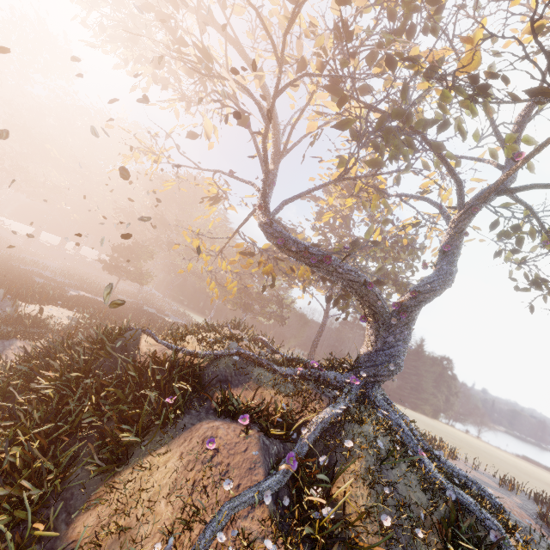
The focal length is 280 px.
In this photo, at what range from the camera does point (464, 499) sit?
771 centimetres

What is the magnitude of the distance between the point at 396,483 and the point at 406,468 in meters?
1.27

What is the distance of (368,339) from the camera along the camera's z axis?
12.9m

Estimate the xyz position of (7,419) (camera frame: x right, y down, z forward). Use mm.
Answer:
(-7544, 4081, 7750)

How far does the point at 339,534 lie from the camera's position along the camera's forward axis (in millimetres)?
6020

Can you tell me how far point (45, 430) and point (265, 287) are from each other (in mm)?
14563

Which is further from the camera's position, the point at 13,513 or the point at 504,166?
the point at 504,166

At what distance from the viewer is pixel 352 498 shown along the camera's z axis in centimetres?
690

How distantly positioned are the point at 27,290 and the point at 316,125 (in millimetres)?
25875

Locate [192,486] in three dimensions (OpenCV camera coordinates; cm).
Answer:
(-185, 477, 619)

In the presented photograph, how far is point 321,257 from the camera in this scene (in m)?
12.6

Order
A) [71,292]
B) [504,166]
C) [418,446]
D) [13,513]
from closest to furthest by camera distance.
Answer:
[13,513], [418,446], [504,166], [71,292]

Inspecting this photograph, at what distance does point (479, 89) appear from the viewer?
29.0ft

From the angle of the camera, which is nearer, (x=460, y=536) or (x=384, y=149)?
(x=460, y=536)

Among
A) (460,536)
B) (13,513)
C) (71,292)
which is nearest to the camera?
(13,513)

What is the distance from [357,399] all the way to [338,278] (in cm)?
516

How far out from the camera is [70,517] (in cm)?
605

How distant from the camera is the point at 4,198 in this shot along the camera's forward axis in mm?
79562

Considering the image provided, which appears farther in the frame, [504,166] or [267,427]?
[504,166]

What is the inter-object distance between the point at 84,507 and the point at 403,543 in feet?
24.4

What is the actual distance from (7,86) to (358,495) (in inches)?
3658

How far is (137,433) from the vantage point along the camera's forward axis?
754 cm

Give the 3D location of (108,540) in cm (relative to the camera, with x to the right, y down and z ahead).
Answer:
(-339, 540, 560)
